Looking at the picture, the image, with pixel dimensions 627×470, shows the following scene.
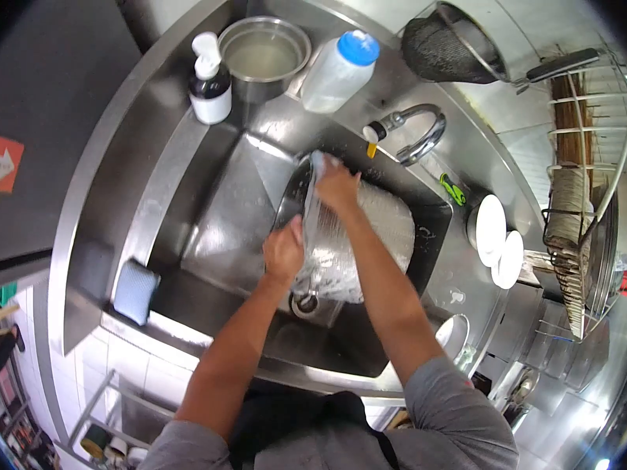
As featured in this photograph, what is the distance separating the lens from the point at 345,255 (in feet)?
1.66

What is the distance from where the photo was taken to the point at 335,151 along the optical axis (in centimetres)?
61.2

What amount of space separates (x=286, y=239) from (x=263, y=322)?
0.497 feet

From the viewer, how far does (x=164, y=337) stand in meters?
0.35

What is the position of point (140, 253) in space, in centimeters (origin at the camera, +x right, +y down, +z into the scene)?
(-32.4, 3.1, 36.4)

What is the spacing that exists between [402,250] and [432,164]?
9.27 inches

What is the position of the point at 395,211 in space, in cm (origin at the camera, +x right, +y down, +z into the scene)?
(20.1, -5.9, 56.4)

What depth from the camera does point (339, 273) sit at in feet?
1.71

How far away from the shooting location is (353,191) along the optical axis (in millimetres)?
446

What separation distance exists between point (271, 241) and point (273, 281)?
3.05 inches

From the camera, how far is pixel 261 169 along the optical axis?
778 millimetres

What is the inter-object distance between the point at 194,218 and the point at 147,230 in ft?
1.14

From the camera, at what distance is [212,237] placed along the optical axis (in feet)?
2.45

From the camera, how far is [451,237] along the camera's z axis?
586 mm

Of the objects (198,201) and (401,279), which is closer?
(401,279)

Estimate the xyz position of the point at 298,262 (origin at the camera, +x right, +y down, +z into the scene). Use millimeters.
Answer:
(-27, 50, 441)

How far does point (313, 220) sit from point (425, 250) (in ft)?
1.16

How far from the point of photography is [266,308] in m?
0.40

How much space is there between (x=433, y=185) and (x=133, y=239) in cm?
67.6
